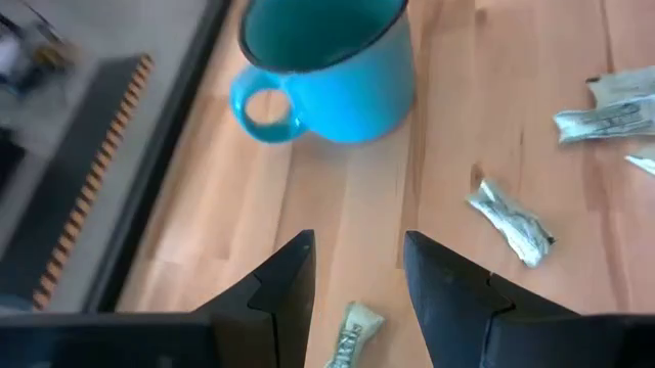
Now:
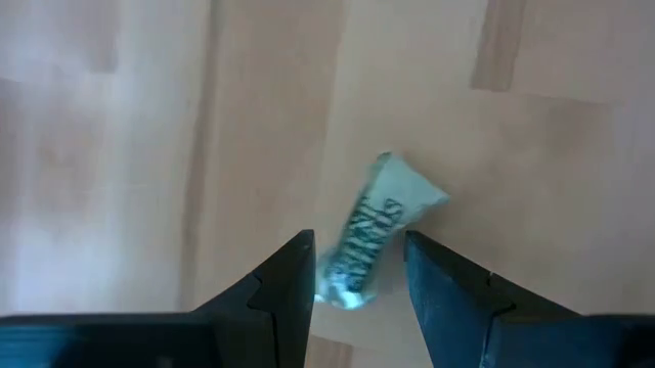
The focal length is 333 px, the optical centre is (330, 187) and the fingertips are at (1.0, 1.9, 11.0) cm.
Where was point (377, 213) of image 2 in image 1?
[349, 332]
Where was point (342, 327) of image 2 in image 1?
out of view
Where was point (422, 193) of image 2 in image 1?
[369, 318]
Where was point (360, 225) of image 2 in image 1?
[343, 341]
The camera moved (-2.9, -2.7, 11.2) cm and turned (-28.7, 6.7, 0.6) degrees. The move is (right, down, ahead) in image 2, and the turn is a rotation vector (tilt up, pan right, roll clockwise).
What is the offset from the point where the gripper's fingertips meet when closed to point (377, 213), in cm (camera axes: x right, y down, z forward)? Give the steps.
In image 1: (349, 332)
Lens distortion: small
With the camera's turn undone = (349, 332) rotated by (28.7, -6.7, -0.6) degrees = (310, 157)
Parallax in x = 310 - 377 = -67 px
Pixels from centre = 310 - 330 = -20 px
Depth = (focal length · move right - pixels from centre · move ahead) / parallax = (333 · (-2.9) - (-20) · 11.2) / (-67) = (-965.7 - (-224)) / (-67) = -741.7 / (-67) = 11.1 cm
Right of the camera = (x - centre x) · depth / focal length = (377 - 330) · 11.1 / 333 = 1.6 cm
Down from the camera = (y - centre y) · depth / focal length = (213 - 187) · 11.1 / 333 = 0.9 cm
Offset = (right, down, depth) - fingertips = (1.6, 0.9, 11.1) - (1.0, 1.9, 11.0) = (0.6, -1.0, 0.1) cm
Would the fingertips close on that exact spot? yes
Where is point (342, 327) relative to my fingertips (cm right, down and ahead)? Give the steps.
In image 1: out of view, so can't triangulate
Estimated depth ≈ 12.0 cm
Right of the camera = (x - centre x) · depth / focal length = (342 - 330) · 12.0 / 333 = 0.4 cm
Down from the camera = (y - centre y) · depth / focal length = (327 - 187) · 12.0 / 333 = 5.0 cm
Offset = (right, down, depth) - fingertips = (0.4, 5.0, 12.0) - (1.0, 1.9, 11.0) = (-0.6, 3.1, 1.0) cm
Would the fingertips close on that exact spot? no
